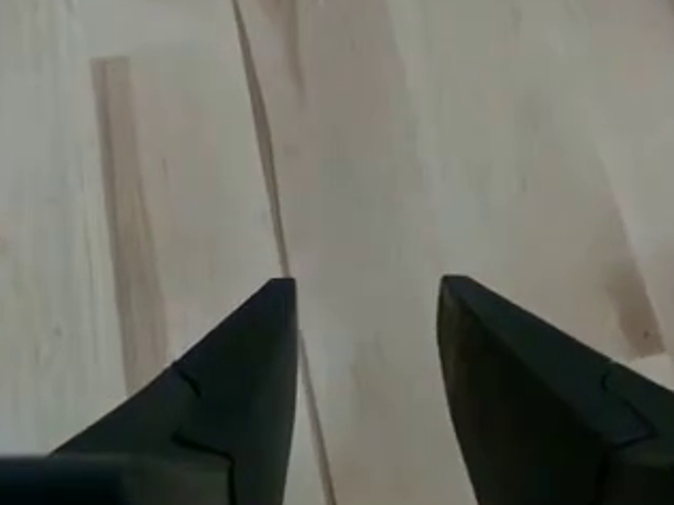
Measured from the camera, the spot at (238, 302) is 18cm away.
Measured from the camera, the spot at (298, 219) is 18cm away.
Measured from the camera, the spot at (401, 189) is 18cm away.
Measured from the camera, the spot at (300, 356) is 17cm away.
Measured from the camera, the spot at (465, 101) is 19cm away.
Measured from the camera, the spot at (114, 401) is 17cm away.
